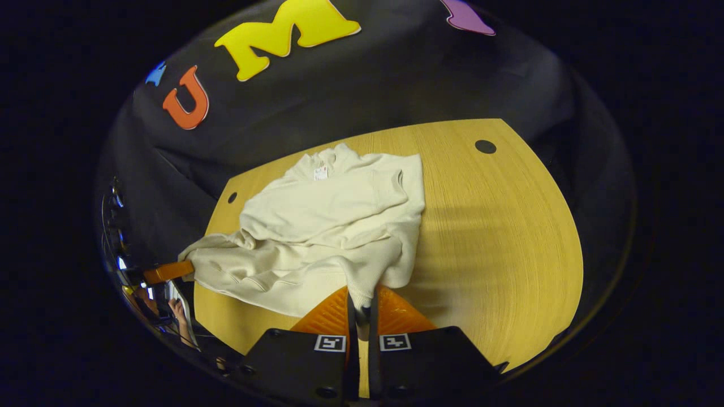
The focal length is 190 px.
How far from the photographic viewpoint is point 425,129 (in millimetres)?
464

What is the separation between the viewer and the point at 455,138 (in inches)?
16.04

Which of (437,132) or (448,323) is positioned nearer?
(448,323)

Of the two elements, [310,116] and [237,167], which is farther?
[237,167]

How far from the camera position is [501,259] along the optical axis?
225 millimetres

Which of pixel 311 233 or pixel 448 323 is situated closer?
pixel 448 323

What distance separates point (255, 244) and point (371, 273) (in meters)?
0.323

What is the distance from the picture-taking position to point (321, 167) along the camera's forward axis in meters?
0.477

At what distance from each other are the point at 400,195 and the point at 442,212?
8.8cm

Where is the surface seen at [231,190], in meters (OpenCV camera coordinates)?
(-0.556, -0.086, 0.616)

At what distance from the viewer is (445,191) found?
332 millimetres

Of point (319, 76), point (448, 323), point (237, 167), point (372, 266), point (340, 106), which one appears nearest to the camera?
point (372, 266)

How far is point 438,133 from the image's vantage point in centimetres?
43.9

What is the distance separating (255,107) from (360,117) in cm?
33.3

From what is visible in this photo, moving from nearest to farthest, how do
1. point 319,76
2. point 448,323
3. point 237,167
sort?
point 448,323
point 319,76
point 237,167

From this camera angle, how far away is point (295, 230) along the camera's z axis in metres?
0.363

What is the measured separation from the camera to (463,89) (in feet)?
1.143

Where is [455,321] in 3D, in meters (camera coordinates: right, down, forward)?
(0.141, 0.198, 0.199)

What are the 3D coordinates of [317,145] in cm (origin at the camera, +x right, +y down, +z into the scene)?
(-15.3, -23.8, 56.1)

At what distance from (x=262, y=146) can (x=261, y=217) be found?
1.073 ft

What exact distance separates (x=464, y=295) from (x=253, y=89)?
0.734 meters

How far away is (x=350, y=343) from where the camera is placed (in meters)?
0.061

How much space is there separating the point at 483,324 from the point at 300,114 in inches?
27.43
